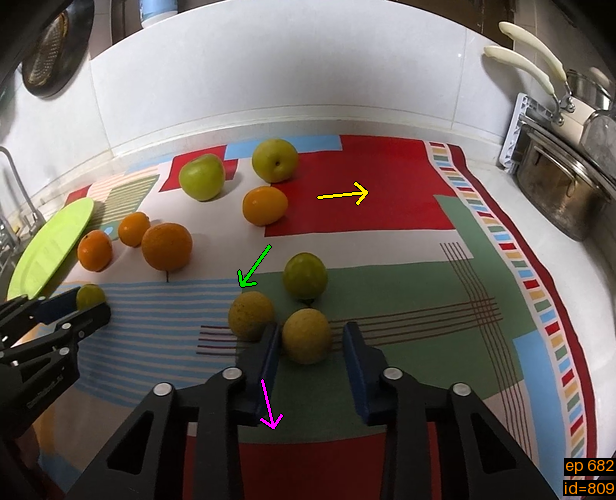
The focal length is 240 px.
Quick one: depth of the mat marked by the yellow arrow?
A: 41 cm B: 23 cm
B: 23 cm
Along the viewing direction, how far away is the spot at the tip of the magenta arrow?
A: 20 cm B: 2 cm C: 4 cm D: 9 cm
D: 9 cm
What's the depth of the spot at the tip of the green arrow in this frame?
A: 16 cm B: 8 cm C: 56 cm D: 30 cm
A: 16 cm
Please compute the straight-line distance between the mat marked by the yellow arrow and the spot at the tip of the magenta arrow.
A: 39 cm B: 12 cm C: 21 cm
C: 21 cm
